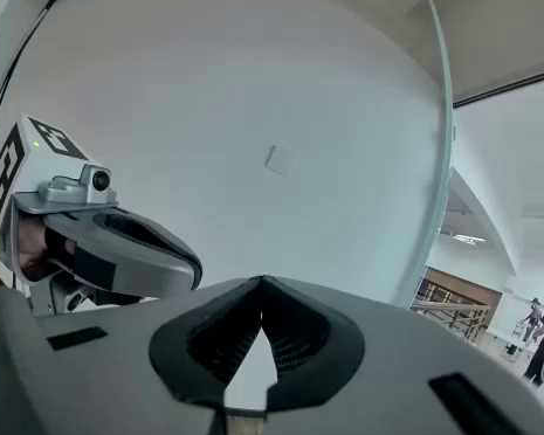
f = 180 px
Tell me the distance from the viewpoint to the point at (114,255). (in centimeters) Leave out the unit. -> 8
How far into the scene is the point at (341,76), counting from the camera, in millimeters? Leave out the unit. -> 486
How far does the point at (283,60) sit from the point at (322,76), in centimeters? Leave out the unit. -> 14
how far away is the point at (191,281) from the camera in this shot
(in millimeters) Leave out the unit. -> 104
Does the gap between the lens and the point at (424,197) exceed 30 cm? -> Yes
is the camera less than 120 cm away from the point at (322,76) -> Yes
